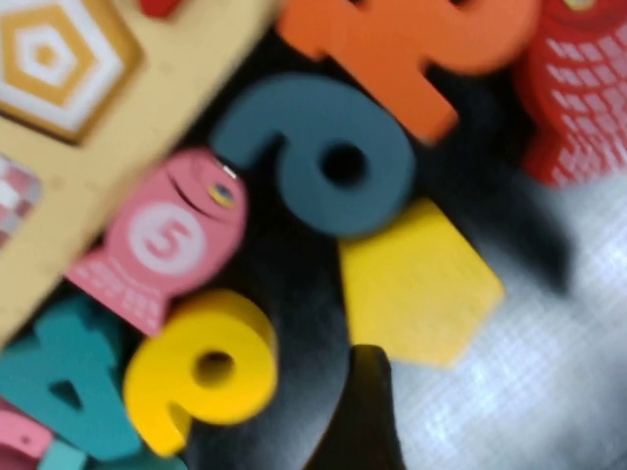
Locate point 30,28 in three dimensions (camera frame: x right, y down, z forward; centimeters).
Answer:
(-5.4, -4.0, 11.4)

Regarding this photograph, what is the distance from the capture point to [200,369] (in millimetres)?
133

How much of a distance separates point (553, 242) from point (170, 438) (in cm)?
9.5

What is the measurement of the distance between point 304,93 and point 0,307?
0.266ft

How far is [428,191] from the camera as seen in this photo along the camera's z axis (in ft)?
0.412

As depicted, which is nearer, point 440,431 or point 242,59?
point 242,59

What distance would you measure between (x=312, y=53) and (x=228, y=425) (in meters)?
0.087

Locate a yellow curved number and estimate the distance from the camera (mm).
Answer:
(202, 367), 133 mm

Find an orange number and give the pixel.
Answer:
[410,48]

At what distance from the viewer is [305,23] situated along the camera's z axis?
109 millimetres

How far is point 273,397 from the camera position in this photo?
140mm

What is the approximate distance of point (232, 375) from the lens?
0.132 m

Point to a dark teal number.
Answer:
(319, 156)

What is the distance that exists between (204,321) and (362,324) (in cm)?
3.4

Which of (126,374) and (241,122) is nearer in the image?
(241,122)

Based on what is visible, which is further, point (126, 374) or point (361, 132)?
point (126, 374)

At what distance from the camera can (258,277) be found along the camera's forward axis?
0.432 feet

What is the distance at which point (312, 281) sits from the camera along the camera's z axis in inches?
5.19

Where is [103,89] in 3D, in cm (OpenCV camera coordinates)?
(-4.2, -3.0, 11.8)

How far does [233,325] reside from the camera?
12.7cm
